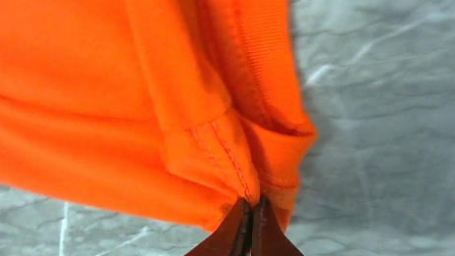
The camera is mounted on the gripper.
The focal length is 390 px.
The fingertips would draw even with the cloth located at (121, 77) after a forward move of 0.030 m.
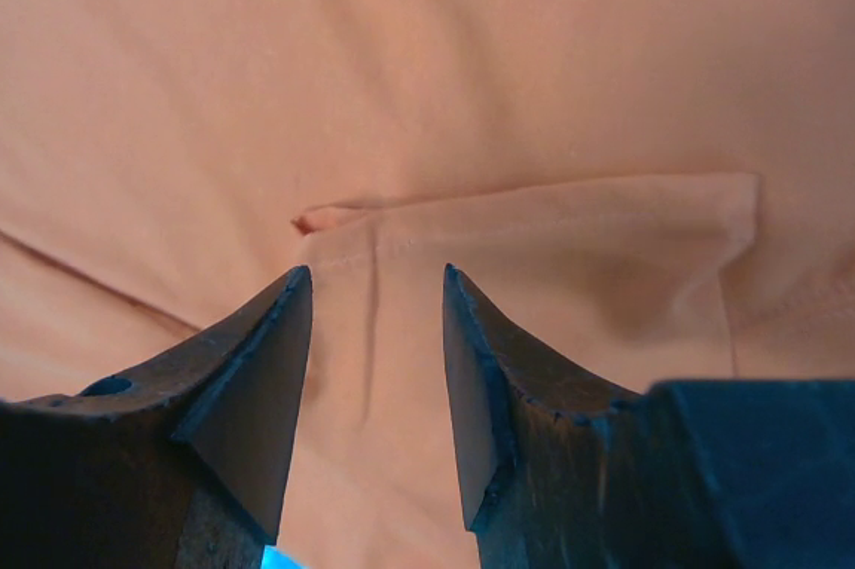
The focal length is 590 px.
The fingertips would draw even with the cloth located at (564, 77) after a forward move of 0.055 m.
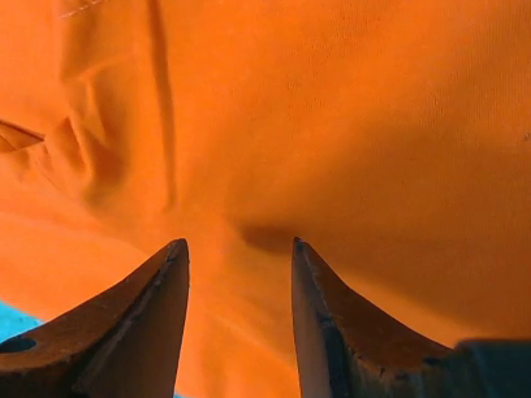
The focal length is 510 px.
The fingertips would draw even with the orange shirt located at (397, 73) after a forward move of 0.026 m.
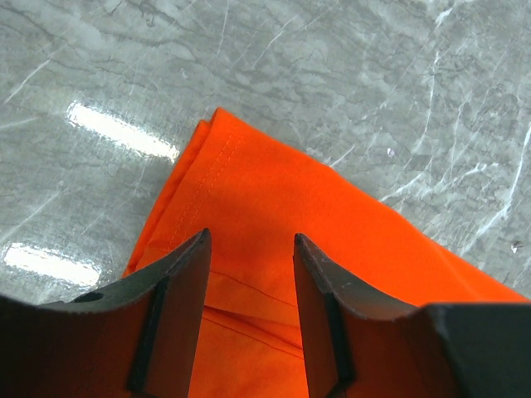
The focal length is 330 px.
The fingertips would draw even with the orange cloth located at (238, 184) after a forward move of 0.054 m.
